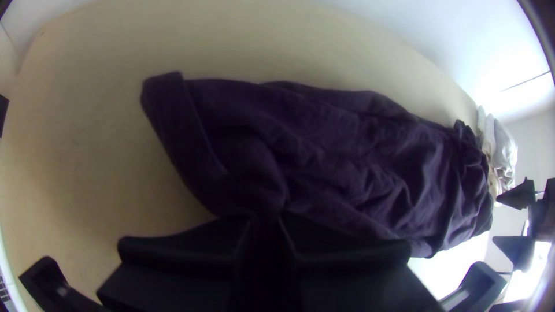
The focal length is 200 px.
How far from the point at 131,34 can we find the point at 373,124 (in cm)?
24.7

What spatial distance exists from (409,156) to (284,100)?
0.142 metres

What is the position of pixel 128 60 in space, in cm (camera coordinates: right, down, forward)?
(-11.9, -8.7, 12.8)

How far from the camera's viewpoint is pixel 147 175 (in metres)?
0.124

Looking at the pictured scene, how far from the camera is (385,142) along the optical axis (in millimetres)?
163

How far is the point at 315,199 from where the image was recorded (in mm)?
139

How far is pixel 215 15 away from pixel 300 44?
9.0 centimetres

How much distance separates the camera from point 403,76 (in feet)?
0.693

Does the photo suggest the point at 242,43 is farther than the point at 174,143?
Yes

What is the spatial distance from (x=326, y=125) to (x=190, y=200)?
118 millimetres

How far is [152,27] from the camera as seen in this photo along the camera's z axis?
13.7cm

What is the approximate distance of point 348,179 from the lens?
146mm

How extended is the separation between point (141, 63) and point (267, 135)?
0.409ft

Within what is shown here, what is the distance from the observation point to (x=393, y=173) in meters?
0.161

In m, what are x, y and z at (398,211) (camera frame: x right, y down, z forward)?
(0.130, 0.049, 0.156)

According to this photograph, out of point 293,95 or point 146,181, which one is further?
point 293,95

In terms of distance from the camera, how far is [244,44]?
156 mm

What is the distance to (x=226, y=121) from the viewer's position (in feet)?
0.433

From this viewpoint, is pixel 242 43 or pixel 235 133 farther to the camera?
pixel 242 43

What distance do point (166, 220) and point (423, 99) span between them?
0.351 m

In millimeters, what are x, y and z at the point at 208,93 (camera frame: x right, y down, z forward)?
(-39, -47, 134)
